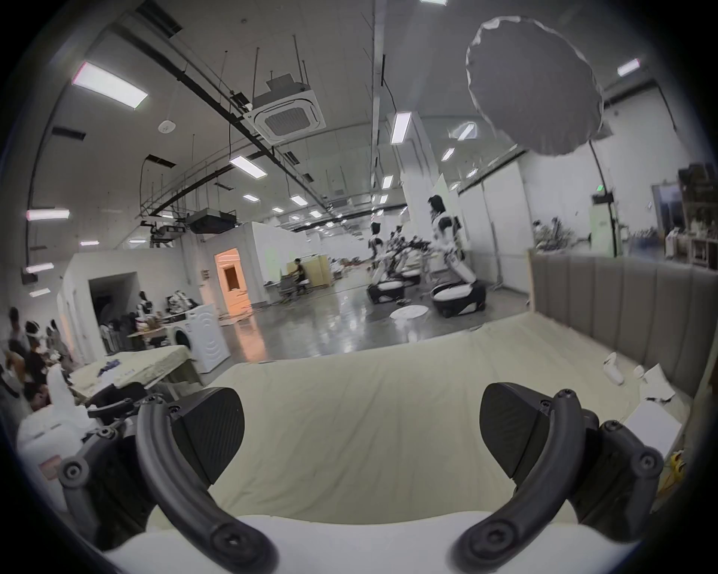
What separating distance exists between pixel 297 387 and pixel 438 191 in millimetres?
3983

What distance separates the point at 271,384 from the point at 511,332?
1.25m

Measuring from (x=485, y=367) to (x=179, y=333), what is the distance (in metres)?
3.17

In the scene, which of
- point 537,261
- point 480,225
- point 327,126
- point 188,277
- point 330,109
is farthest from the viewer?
point 188,277

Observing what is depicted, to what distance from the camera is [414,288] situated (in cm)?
480.4

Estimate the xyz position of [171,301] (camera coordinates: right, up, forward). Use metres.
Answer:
(-2.496, -0.192, 2.120)

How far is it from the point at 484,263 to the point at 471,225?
2.615ft

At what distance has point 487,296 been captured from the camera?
2.97 metres

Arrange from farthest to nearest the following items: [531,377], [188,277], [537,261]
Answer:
[188,277] > [537,261] > [531,377]

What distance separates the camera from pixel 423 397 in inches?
25.68

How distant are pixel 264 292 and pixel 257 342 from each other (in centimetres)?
426.3

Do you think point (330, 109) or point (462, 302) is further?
point (330, 109)

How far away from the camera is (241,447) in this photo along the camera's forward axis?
505mm

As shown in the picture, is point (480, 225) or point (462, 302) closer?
point (462, 302)

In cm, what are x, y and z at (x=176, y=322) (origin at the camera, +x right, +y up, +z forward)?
(-234.9, -45.0, 206.5)

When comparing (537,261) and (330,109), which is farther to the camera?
(330,109)

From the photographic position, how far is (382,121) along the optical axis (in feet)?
18.08

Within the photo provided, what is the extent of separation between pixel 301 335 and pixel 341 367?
2.53 metres

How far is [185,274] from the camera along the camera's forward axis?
619.6 centimetres

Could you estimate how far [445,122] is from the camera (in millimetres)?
5727

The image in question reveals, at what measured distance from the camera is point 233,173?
6276mm

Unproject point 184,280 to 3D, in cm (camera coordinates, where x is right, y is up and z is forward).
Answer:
(-639.3, 26.9, 611.1)

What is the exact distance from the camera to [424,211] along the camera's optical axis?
5.86 m
